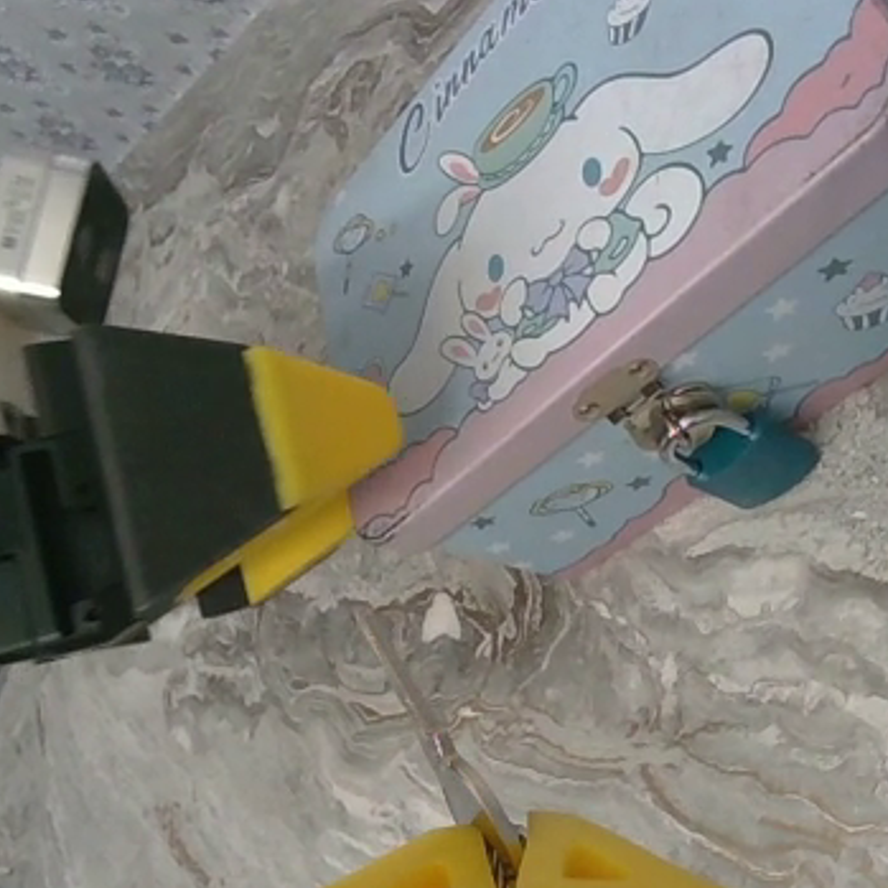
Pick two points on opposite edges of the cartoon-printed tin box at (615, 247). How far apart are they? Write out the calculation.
Physical size ≈ 15.3 cm
Edges: (446, 59), (810, 464)
Apparent size = √((810 - 446)² + (464 - 59)²) = 545 px
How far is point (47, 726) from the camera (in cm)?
63.8
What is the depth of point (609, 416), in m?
0.232
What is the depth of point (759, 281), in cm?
19.8
